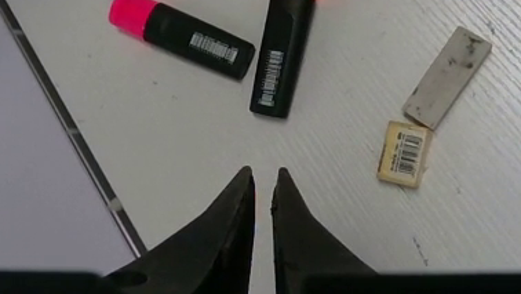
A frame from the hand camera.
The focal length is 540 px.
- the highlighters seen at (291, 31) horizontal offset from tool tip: Right by 8 millimetres
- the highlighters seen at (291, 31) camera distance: 316 millimetres
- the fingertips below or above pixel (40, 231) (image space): Above
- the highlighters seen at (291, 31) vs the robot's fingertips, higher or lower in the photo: Higher
